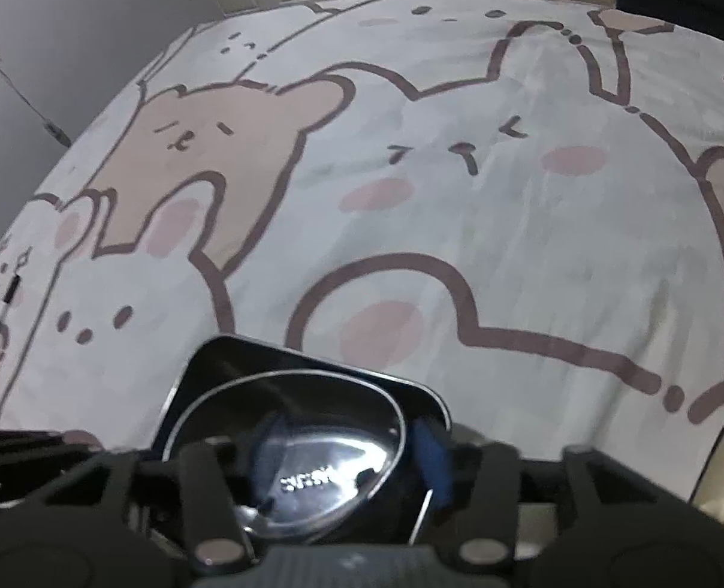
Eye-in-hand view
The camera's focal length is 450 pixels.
Query: Estimate the distance between the camera and the spot at pixel (152,421). A rough figure will do.
Result: 0.26 meters
Query: Estimate the distance between the camera and the spot at pixel (471,383). A rough figure will do.
Result: 0.22 meters
Query: Estimate the distance between the camera and the spot at pixel (293,181). A rough figure will do.
Result: 0.33 meters
Query: Estimate the distance between the camera and the spot at pixel (183,93). A rough figure will do.
Result: 0.49 meters
